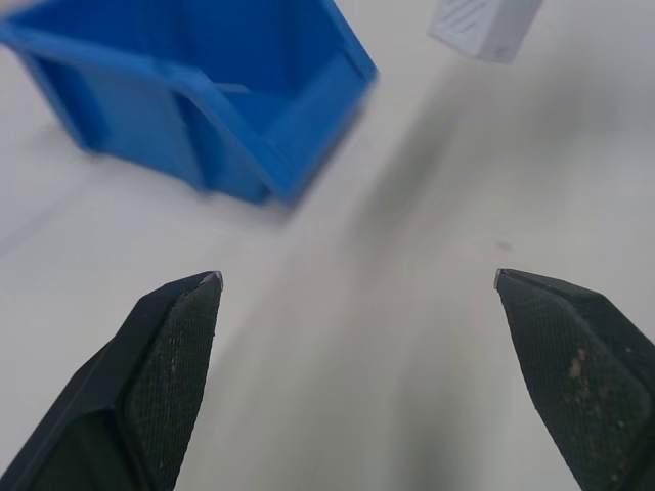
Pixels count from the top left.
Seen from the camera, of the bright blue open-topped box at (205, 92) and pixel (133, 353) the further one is the bright blue open-topped box at (205, 92).
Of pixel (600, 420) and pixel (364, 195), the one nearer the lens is pixel (600, 420).
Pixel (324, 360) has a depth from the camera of 168 mm.
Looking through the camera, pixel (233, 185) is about 215 mm away.
